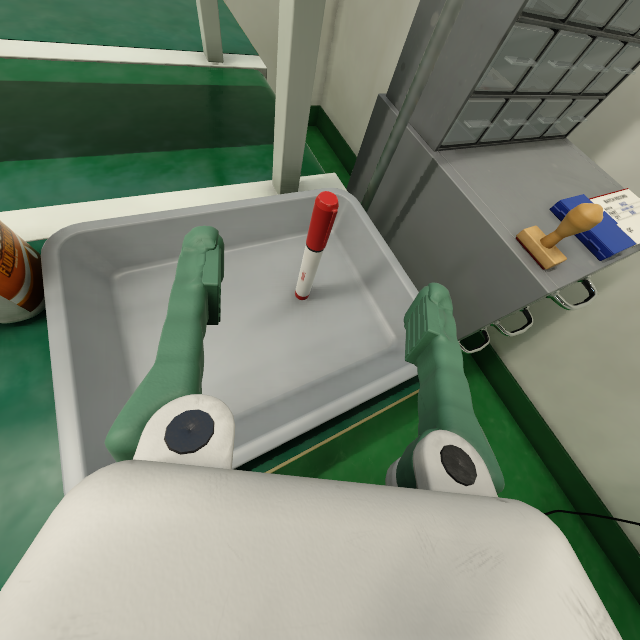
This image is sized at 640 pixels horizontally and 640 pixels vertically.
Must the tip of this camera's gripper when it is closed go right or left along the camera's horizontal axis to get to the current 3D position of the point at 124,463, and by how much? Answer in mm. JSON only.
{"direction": "left", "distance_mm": 32}

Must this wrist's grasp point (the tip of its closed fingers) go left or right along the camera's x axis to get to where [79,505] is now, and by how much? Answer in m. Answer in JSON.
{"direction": "left", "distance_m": 0.033}

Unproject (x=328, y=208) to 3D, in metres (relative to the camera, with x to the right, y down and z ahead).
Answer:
(0.006, -0.080, 0.180)

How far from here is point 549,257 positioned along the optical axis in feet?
1.079

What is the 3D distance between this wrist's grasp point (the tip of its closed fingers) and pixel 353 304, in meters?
0.180

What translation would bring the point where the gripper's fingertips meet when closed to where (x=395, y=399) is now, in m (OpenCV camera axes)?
(0.080, 0.108, 0.139)

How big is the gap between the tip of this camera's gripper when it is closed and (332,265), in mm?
201

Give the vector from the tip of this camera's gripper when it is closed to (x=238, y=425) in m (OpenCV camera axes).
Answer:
(-0.073, 0.113, 0.084)

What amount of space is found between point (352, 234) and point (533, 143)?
492 mm

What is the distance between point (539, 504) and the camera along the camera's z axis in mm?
997

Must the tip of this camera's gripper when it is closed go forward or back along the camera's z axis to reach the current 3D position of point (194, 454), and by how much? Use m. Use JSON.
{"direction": "back", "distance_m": 0.084}

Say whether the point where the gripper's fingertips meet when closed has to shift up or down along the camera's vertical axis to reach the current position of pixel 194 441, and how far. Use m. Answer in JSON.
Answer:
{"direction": "down", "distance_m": 0.046}

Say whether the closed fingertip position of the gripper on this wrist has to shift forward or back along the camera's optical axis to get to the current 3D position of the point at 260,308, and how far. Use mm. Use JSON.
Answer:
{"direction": "forward", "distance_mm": 148}

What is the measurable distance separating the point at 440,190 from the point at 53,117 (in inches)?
22.57

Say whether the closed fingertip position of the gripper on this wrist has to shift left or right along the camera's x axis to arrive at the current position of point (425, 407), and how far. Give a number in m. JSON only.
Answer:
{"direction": "right", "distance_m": 0.036}

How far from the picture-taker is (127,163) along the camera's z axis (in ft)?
1.113

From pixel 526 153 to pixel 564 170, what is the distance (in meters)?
0.082

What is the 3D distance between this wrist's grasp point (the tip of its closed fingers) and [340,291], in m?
0.182

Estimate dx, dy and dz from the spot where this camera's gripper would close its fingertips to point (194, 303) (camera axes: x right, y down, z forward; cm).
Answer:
(-4.4, 1.6, -5.0)

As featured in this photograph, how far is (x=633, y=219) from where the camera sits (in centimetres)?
44.1
